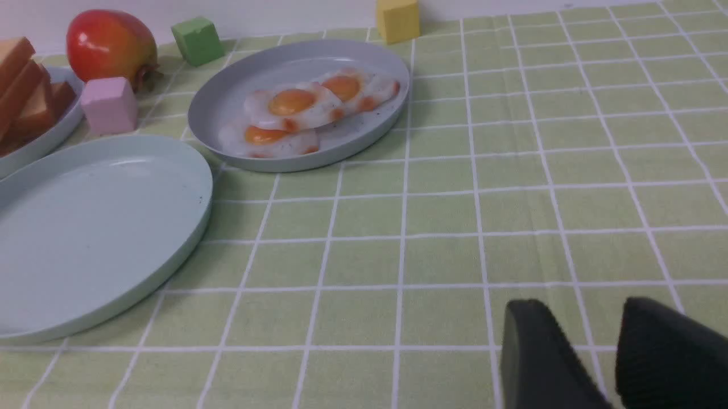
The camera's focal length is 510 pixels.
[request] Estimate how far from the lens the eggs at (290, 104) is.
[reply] 41.1cm
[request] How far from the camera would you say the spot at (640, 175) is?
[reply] 33.3cm
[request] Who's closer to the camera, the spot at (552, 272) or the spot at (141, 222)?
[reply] the spot at (552, 272)
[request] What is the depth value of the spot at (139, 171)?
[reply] 40.3cm
